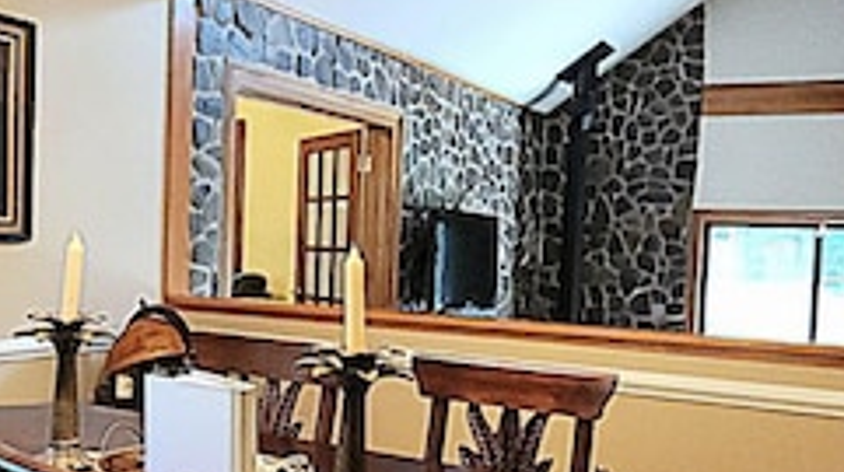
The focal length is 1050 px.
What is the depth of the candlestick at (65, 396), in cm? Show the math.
Edges: (59, 315), (59, 460)
True span ≈ 28.7 cm
Span in pixels = 460 - 315 = 145 px
Depth = focal length · true span / span in pixels = 1050 · 28.7 / 145 = 207.8 cm
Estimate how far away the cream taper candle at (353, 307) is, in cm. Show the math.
Edges: (354, 246), (354, 355)
True span ≈ 17.5 cm
Span in pixels = 355 - 246 = 109 px
Depth = focal length · true span / span in pixels = 1050 · 17.5 / 109 = 168.6 cm
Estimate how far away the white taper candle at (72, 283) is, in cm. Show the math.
Edges: (78, 234), (67, 322)
True span ≈ 17.3 cm
Span in pixels = √((78 - 67)² + (322 - 234)²) = 89 px
Depth = focal length · true span / span in pixels = 1050 · 17.3 / 89 = 204.1 cm
